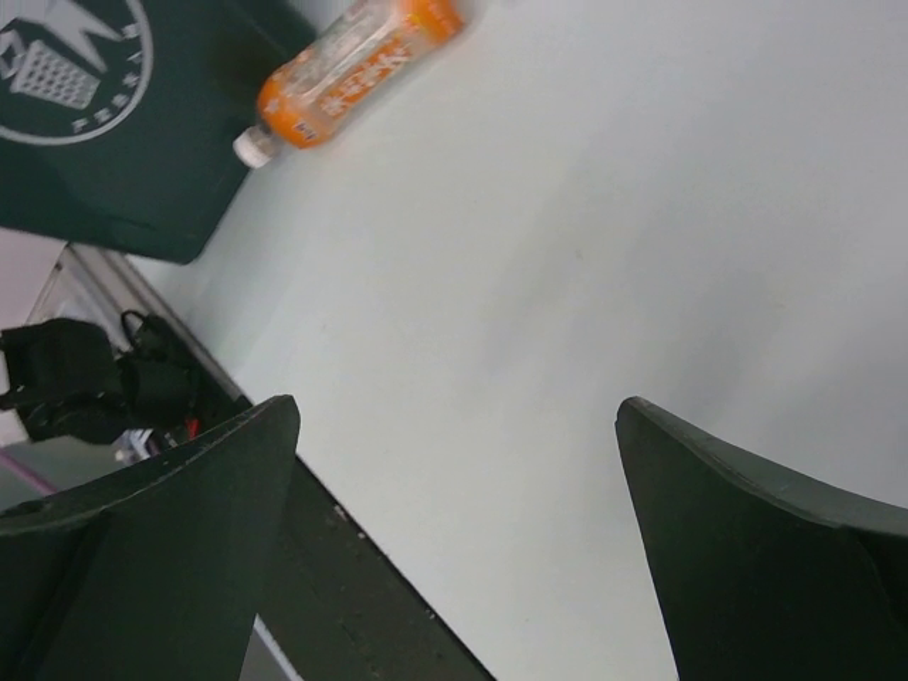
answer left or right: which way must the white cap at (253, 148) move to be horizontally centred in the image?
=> Right
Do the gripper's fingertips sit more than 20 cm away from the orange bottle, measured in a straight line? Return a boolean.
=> True
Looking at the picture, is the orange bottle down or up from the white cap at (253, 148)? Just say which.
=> Up
